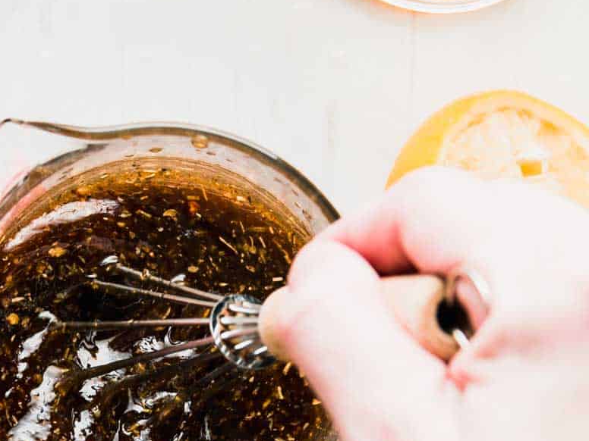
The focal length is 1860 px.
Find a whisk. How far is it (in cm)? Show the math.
Location: (244, 318)
Edge pixels: (55, 326), (465, 314)
Size in pixels = √((465 − 55)² + (326 − 314)²) = 410 px
True size ≈ 9.2 cm
Distance = focal length × true size ÷ size in pixels = 1860 × 9.2 ÷ 410 = 41.7 cm
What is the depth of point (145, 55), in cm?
54.9
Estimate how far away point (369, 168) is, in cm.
55.0
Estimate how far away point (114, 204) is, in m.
0.46
